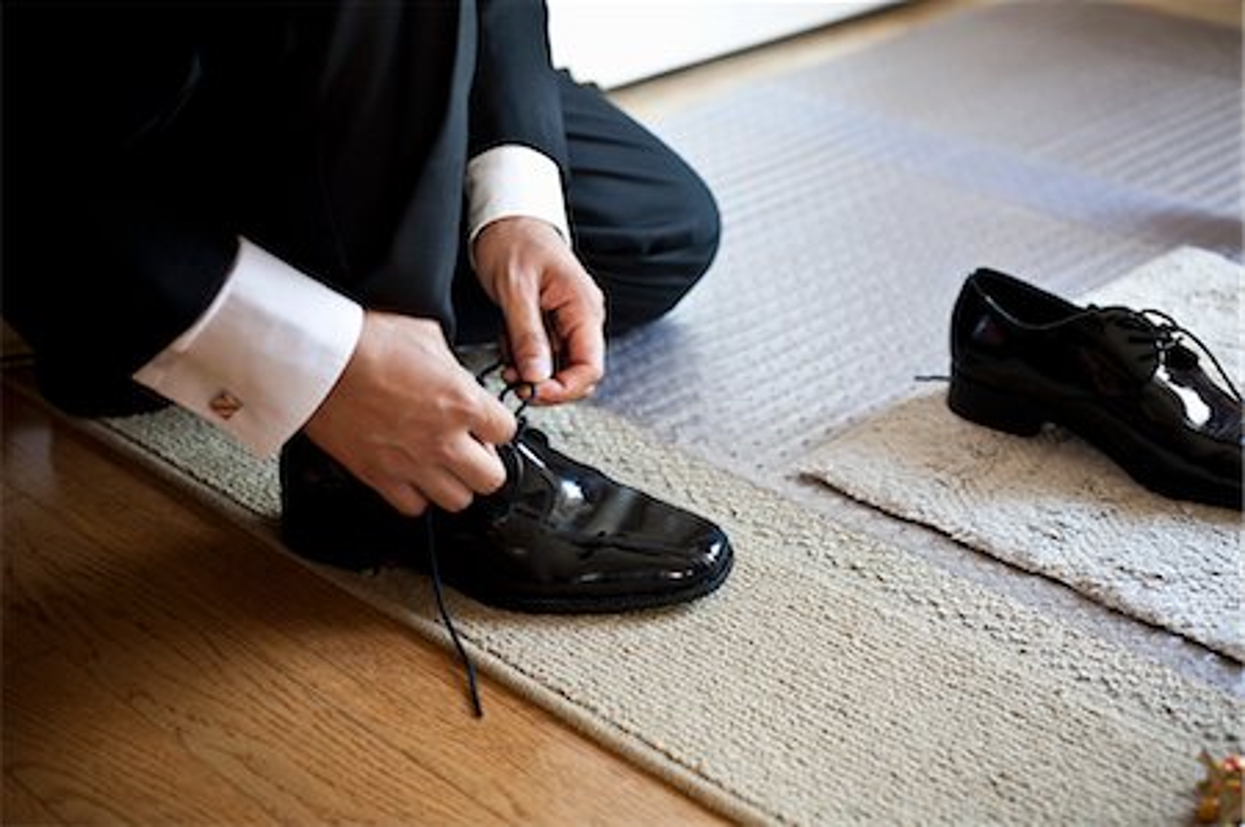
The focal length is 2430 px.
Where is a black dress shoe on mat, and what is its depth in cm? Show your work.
Position in the image: (513, 532)
Edges: (286, 504), (729, 560)
Size in pixels = √((729 − 286)² + (560 − 504)²) = 447 px
Real size ≈ 28.4 cm
Distance from the camera = focal length × real size / size in pixels = 2430 × 28.4 / 447 = 154.4 cm
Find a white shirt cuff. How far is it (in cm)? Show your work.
Position in the image: (261, 352)
Edges: (186, 407), (338, 294)
Size in pixels = √((338 − 186)² + (407 − 294)²) = 189 px
Real size ≈ 10.7 cm
Distance from the camera = focal length × real size / size in pixels = 2430 × 10.7 / 189 = 137.6 cm
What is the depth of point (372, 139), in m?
1.409
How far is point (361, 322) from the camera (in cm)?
138.7
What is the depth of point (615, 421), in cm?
178.6
